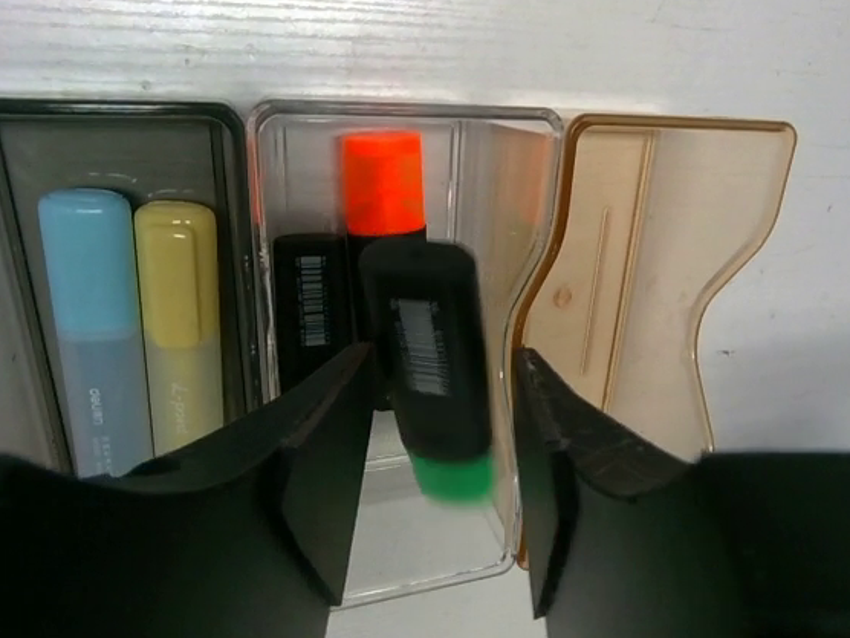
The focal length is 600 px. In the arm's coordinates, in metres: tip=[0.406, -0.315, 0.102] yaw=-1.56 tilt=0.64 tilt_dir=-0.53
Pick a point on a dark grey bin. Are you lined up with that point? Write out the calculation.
Dark grey bin: at (107, 110)
Going straight down, the gripper lands at: (440, 359)
Offset right in the image: about -0.077 m
Offset up in the image: about 0.058 m
Image right, in the arm's axes = (cos(yaw), sin(yaw)) = (cos(-1.56), sin(-1.56)) = (0.011, -1.000)
Image up, in the arm's axes = (-sin(yaw), cos(yaw)) = (1.000, 0.011)
Move = offset right * image right + offset up * image up = -0.077 * (0.011, -1.000) + 0.058 * (1.000, 0.011) = (0.057, 0.078) m
Target = tip + move = (0.406, -0.315) + (0.057, 0.078) = (0.463, -0.237) m
Distance to move = sqrt(0.057^2 + 0.078^2) = 0.097 m
Lined up (within 0.02 m)? 0.097 >= 0.02, so no
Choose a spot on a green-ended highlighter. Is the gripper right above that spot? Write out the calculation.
Green-ended highlighter: at (421, 317)
Going straight down, the gripper lands at: (440, 359)
Offset right in the image: about -0.008 m
Offset up in the image: about 0.017 m
Image right, in the arm's axes = (cos(yaw), sin(yaw)) = (cos(-1.56), sin(-1.56)) = (0.011, -1.000)
Image up, in the arm's axes = (-sin(yaw), cos(yaw)) = (1.000, 0.011)
Move = offset right * image right + offset up * image up = -0.008 * (0.011, -1.000) + 0.017 * (1.000, 0.011) = (0.017, 0.008) m
Target = tip + move = (0.406, -0.315) + (0.017, 0.008) = (0.423, -0.307) m
Distance to move = sqrt(0.017^2 + 0.008^2) = 0.019 m
Lined up (within 0.02 m)? 0.019 < 0.02, so yes
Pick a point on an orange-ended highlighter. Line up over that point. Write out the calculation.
Orange-ended highlighter: at (382, 179)
Going straight down, the gripper lands at: (440, 359)
Offset right in the image: about 0.001 m
Offset up in the image: about 0.035 m
Image right, in the arm's axes = (cos(yaw), sin(yaw)) = (cos(-1.56), sin(-1.56)) = (0.011, -1.000)
Image up, in the arm's axes = (-sin(yaw), cos(yaw)) = (1.000, 0.011)
Move = offset right * image right + offset up * image up = 0.001 * (0.011, -1.000) + 0.035 * (1.000, 0.011) = (0.035, -0.001) m
Target = tip + move = (0.406, -0.315) + (0.035, -0.001) = (0.441, -0.316) m
Distance to move = sqrt(0.035^2 + (-0.001)^2) = 0.035 m
Already lined up (within 0.02 m)? 0.035 >= 0.02, so no
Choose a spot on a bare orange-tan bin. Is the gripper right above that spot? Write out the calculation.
Bare orange-tan bin: at (658, 256)
Going straight down, the gripper lands at: (440, 359)
Offset right in the image: about 0.128 m
Offset up in the image: about -0.008 m (as if seen from straight overhead; perspective puts the point's pixel above the landing spot)
Image right, in the arm's axes = (cos(yaw), sin(yaw)) = (cos(-1.56), sin(-1.56)) = (0.011, -1.000)
Image up, in the arm's axes = (-sin(yaw), cos(yaw)) = (1.000, 0.011)
Move = offset right * image right + offset up * image up = 0.128 * (0.011, -1.000) + (-0.008) * (1.000, 0.011) = (-0.007, -0.128) m
Target = tip + move = (0.406, -0.315) + (-0.007, -0.128) = (0.399, -0.443) m
Distance to move = sqrt((-0.007)^2 + (-0.128)^2) = 0.128 m
Lined up (within 0.02 m)? 0.128 >= 0.02, so no
